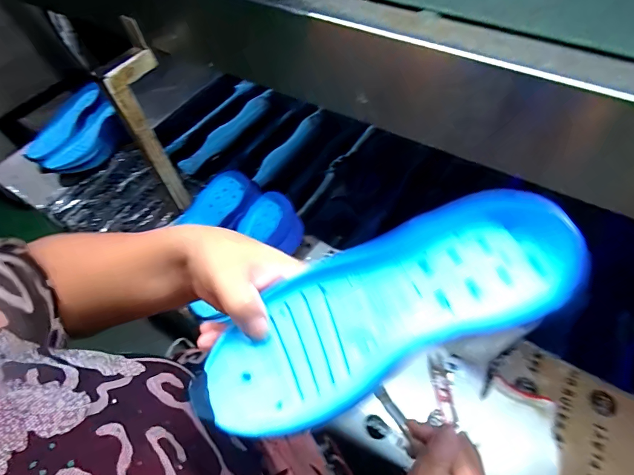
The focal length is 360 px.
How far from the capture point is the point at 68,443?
0.633 ft

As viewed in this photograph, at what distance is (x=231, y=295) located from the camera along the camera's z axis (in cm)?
23.2

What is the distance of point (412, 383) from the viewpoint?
1.730ft

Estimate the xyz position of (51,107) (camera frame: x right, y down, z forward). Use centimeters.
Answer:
(-104.8, -51.1, 141.6)

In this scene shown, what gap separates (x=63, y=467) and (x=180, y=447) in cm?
6.8

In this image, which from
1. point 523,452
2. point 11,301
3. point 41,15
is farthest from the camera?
point 41,15

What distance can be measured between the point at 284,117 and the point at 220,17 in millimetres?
490

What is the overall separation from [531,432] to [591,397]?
114 millimetres

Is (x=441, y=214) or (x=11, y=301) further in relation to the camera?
(x=11, y=301)

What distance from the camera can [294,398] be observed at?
8.52 inches

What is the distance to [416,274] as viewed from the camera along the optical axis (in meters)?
0.222

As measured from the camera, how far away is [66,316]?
1.061 ft

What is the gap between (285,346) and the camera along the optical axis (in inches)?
9.16

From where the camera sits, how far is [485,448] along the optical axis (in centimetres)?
48.1

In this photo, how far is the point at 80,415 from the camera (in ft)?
0.672

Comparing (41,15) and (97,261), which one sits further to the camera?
(41,15)

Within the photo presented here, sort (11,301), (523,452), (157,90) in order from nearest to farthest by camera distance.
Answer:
(11,301) → (523,452) → (157,90)

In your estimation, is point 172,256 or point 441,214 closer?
point 441,214

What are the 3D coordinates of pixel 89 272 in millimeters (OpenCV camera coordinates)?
(-203, 32, 321)

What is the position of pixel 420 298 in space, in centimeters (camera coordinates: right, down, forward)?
(6.3, 3.7, 21.5)

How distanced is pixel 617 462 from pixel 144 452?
581 millimetres

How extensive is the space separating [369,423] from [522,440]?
20.3cm

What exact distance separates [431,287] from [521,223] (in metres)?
0.065
